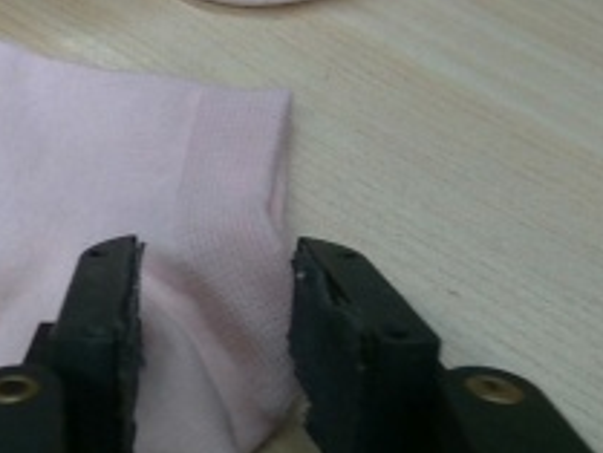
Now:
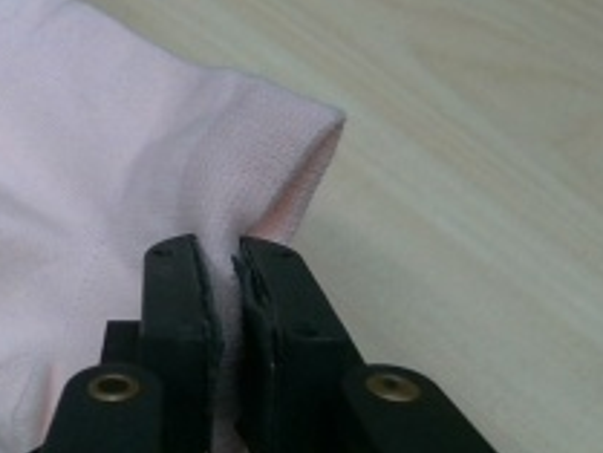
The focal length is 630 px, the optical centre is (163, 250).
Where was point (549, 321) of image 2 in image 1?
out of view
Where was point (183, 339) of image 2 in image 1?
on the gripper
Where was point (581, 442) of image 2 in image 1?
out of view
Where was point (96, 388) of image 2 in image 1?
on the gripper
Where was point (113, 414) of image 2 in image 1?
on the gripper
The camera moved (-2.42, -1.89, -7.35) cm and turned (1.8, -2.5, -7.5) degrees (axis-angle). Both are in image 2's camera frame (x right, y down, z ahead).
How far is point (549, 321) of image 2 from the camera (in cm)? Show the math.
In image 1: out of view, so can't triangulate
Depth by eye: about 19.2 cm
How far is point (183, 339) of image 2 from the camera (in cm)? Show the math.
In image 1: it moves with the camera, so can't triangulate
Depth by eye: about 7.5 cm
